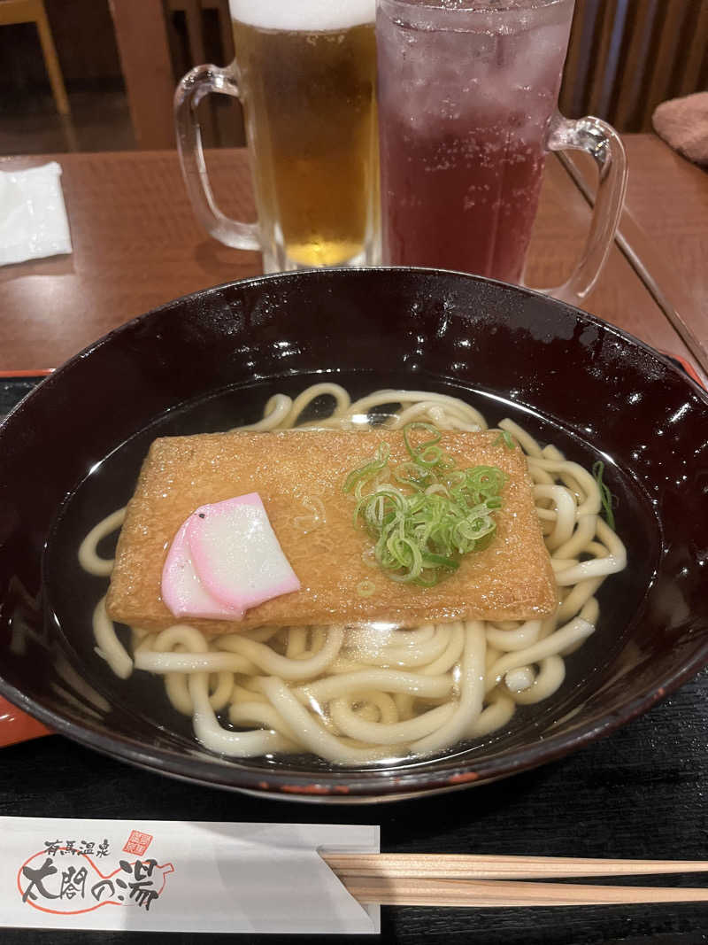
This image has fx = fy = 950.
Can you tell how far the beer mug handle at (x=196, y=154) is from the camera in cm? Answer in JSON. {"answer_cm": 48.3}
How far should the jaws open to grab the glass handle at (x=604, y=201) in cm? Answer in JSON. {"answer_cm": 4.1}
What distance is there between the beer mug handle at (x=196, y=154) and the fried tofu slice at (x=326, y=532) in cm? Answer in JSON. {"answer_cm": 23.9}
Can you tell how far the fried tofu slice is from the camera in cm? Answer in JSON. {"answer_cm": 34.7}
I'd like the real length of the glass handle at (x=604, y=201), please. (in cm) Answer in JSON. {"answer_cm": 8.2}
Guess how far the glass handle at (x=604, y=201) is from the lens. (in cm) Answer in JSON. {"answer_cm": 44.0}
